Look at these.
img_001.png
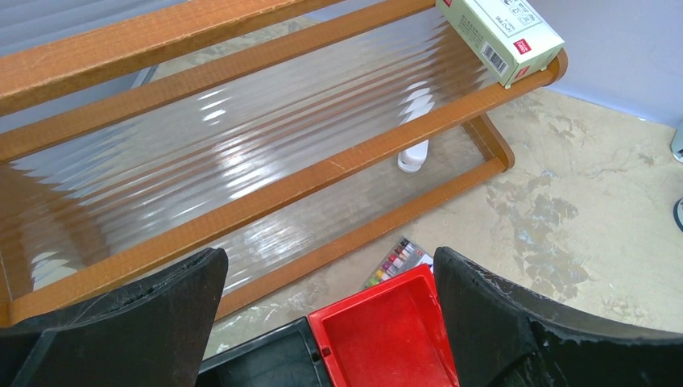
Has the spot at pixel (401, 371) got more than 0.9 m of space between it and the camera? No.
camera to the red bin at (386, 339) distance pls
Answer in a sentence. The camera is 0.376 m from the red bin at (386, 339).
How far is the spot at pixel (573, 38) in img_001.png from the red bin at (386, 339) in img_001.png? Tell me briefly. Roughly 0.443 m.
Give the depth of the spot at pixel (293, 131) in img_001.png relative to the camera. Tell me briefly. Around 0.453 m.
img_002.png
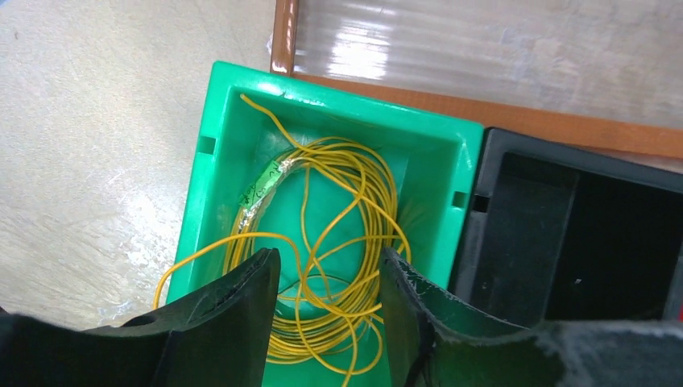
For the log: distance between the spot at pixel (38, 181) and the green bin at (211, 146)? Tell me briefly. Around 0.144 m, point to point.
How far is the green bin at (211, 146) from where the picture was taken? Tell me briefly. 0.142 m or so.
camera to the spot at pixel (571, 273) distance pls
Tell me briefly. Estimated at 0.229 m.
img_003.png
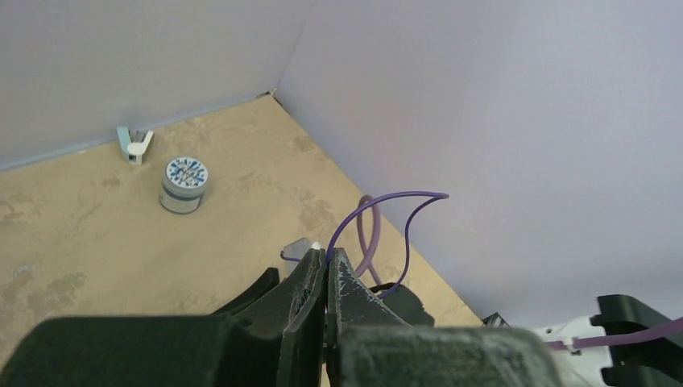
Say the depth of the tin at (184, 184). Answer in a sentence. I'd say 0.507 m.
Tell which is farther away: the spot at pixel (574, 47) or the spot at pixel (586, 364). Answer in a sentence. The farther one is the spot at pixel (574, 47).
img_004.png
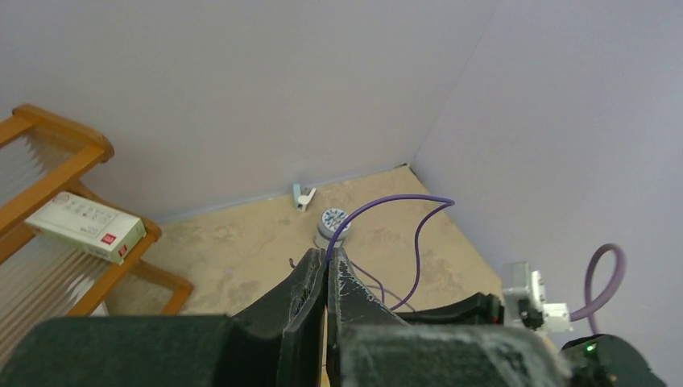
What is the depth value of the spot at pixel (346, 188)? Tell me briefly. 0.853 m.
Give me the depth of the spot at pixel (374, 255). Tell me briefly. Maybe 0.742 m.
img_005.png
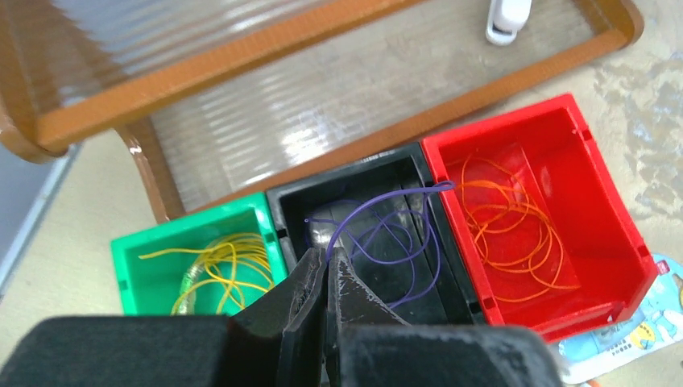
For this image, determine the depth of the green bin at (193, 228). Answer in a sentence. The depth is 0.255 m.
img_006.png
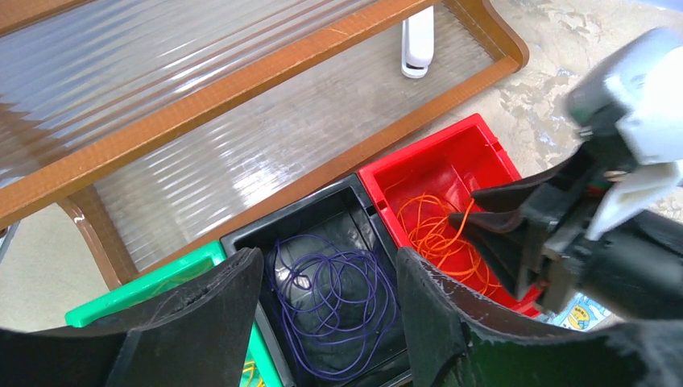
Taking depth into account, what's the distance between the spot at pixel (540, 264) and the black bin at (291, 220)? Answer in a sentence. It comes to 0.182 m.
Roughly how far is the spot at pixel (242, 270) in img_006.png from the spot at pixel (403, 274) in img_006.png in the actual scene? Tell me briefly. About 0.059 m.
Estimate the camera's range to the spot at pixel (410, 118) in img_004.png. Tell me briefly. About 0.831 m.
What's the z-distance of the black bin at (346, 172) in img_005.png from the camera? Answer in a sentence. I'd say 0.254 m.
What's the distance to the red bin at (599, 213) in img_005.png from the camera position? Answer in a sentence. That's 0.255 m.
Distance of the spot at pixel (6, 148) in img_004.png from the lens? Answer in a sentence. The camera is 0.389 m from the spot at pixel (6, 148) in img_004.png.
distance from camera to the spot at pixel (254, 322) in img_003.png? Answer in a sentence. I'd estimate 0.070 m.
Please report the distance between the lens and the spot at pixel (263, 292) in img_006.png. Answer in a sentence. The spot at pixel (263, 292) in img_006.png sits about 0.276 m away.
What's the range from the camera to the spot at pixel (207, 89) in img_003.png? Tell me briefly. 0.656 m or so.
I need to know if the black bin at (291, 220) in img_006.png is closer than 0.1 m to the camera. No.
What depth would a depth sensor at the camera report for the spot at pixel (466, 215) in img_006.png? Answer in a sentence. I'd say 0.253 m.
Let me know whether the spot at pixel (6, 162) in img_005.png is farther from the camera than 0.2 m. Yes.
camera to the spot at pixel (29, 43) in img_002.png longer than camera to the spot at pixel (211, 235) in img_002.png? Yes.
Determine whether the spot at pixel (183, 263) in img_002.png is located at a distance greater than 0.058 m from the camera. Yes.
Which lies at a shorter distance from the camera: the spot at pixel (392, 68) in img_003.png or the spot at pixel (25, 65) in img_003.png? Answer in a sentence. The spot at pixel (25, 65) in img_003.png is nearer the lens.
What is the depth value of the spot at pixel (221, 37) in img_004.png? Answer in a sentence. It's 0.464 m away.
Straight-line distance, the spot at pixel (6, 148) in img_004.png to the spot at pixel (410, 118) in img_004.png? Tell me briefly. Approximately 0.709 m.
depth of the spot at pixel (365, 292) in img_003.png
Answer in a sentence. The spot at pixel (365, 292) in img_003.png sits about 0.092 m away.
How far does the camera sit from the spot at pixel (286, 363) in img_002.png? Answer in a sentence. The spot at pixel (286, 363) in img_002.png sits about 0.207 m away.
